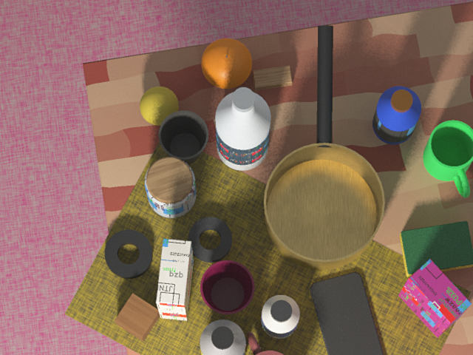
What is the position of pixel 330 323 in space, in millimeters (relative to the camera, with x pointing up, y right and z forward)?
(-209, 135, 2948)

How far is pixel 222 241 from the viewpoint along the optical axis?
2.96 meters

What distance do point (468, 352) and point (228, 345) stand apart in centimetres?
39.8

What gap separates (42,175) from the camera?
371.9 cm

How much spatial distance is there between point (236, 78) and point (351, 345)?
41.7cm

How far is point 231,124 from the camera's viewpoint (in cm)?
278.6

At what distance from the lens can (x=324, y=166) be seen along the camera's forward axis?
9.827 feet

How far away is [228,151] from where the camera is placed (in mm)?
2893

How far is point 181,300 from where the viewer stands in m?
2.78

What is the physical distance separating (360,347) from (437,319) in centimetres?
15.1

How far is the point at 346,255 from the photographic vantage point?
2.97m

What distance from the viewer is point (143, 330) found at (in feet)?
9.54

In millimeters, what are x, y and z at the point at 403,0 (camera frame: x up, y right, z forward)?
(325, 307, 3781)

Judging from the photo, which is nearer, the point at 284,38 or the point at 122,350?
the point at 284,38

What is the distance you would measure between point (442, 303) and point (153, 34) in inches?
45.58

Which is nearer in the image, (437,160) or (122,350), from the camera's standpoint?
(437,160)
